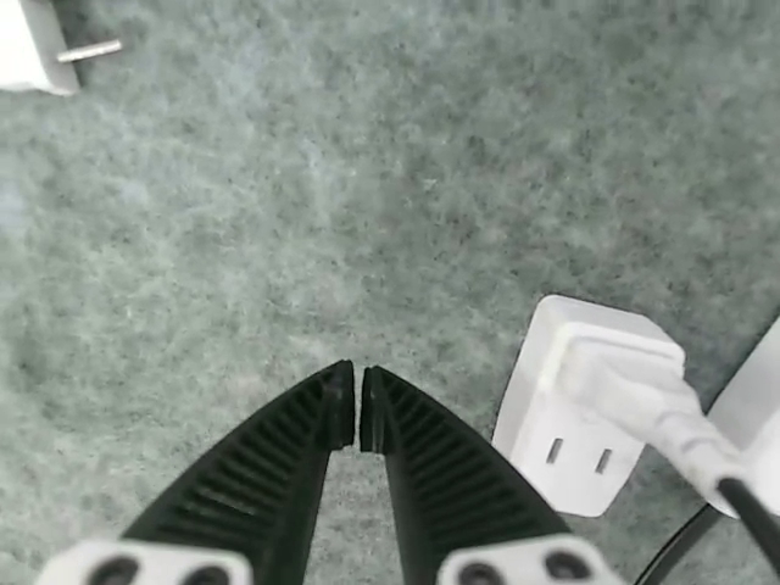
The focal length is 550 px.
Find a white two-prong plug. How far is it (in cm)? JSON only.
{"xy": [37, 60], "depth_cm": 11.0}
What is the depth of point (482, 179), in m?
0.129
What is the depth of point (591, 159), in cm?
12.7
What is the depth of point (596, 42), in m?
0.120
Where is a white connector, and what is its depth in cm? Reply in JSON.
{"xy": [597, 390], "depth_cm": 11.0}
